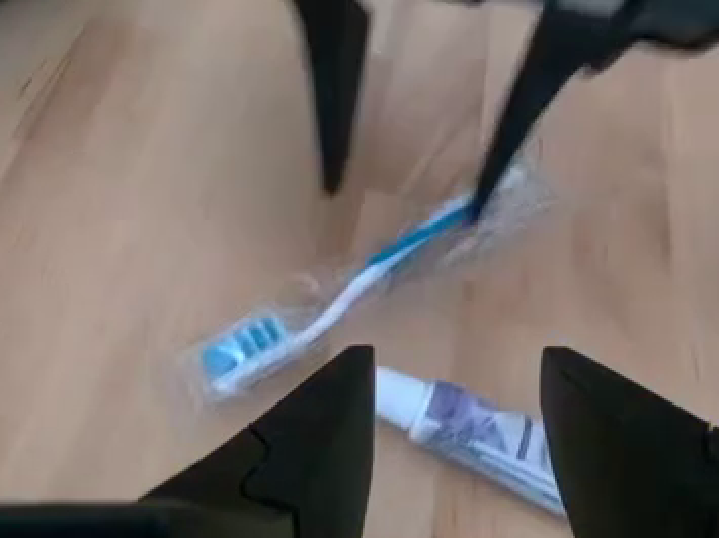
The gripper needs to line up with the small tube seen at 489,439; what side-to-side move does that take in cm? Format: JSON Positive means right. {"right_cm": 1.8}
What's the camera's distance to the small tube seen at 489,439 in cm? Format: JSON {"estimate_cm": 21.4}
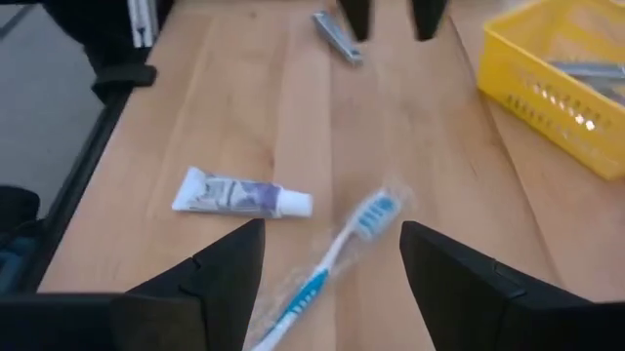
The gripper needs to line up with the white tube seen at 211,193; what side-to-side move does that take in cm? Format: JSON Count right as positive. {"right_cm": -8.1}
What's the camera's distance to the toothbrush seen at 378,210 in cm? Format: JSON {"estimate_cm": 21.3}
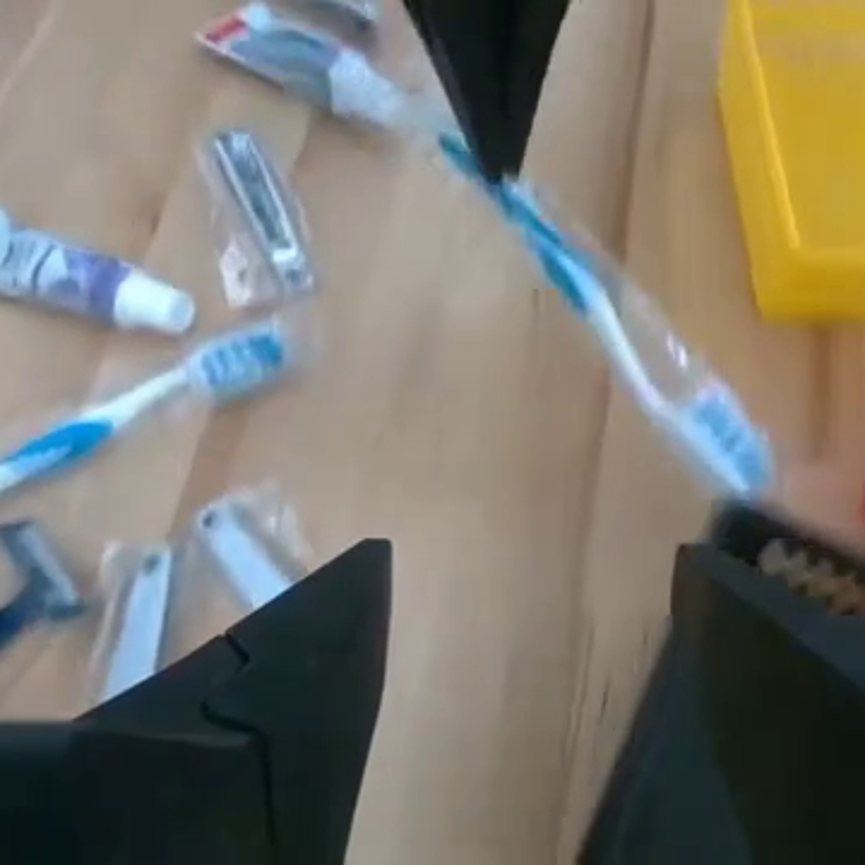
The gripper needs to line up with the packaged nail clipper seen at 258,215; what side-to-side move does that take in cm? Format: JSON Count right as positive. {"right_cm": -9.5}
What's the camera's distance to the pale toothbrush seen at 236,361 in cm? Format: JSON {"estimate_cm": 26.9}
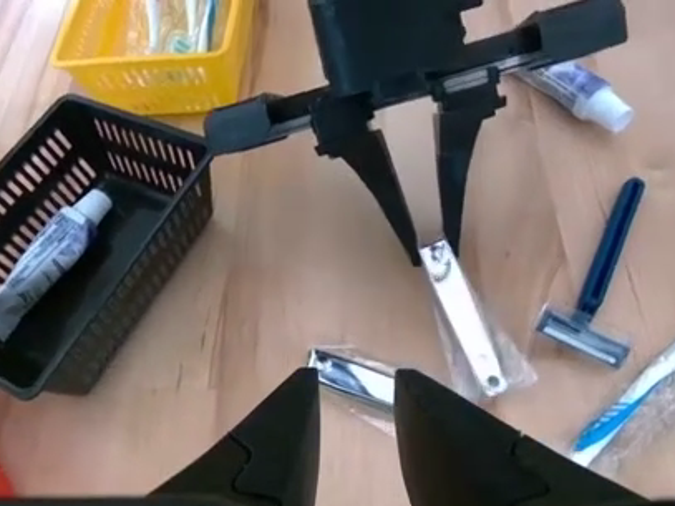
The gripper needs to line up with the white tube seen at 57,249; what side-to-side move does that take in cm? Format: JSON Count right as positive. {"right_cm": -14.9}
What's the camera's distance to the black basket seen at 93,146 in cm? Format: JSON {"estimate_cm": 32.6}
